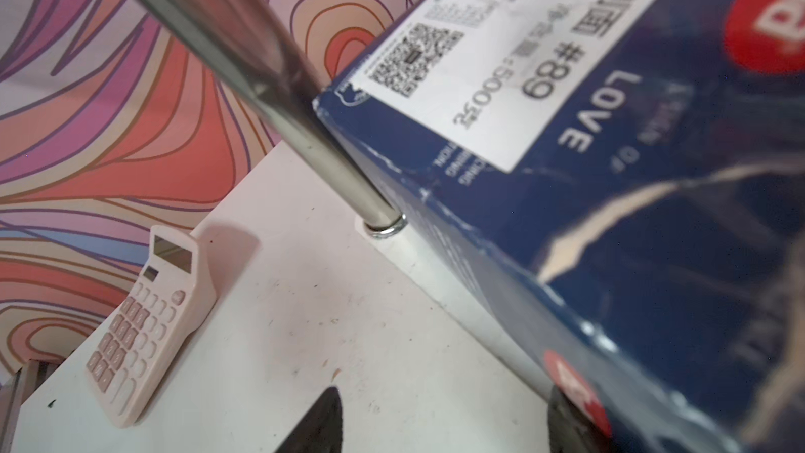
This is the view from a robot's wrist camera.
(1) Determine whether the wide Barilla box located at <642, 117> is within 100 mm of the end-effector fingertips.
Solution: Yep.
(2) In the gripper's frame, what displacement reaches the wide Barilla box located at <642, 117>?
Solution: Right: 40 mm, up: 73 mm, forward: 8 mm.
